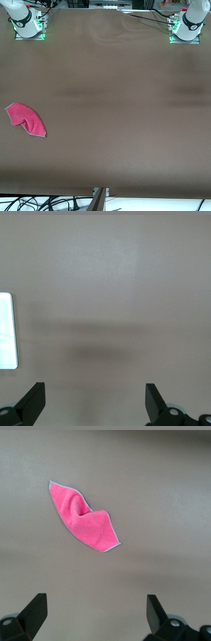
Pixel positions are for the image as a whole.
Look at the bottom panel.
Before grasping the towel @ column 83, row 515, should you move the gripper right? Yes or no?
no
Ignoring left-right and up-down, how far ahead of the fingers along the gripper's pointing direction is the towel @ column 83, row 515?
About 15.1 in, forward only.
